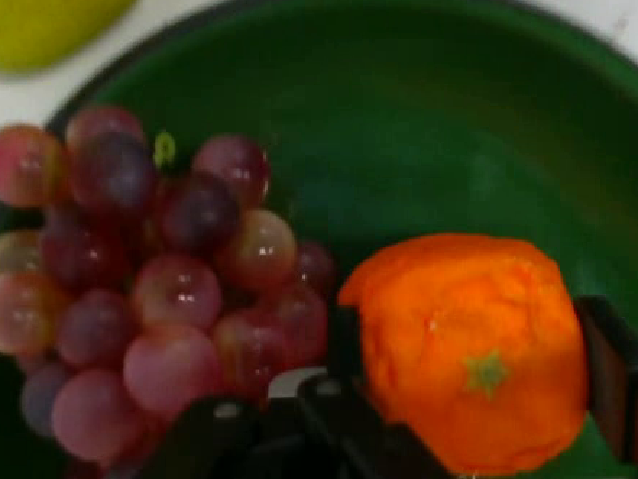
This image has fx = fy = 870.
Question: camera to the spot at x=26, y=117 distance pls
In m, please.
Answer: 0.252 metres.

Question: Find an orange fruit. Give the pixel, then the depth in m. (Use 'can't see it' if it's out of view.)
Answer: x=473, y=349, 0.175 metres

Question: Roughly how far is the spot at x=599, y=304 from the grapes at pixel x=141, y=277 in the actual scene, in m? (Use 'can't see it' if it's out of view.)
Answer: 0.101 metres.

Question: Can the camera see the green plate right now?
Answer: Yes.

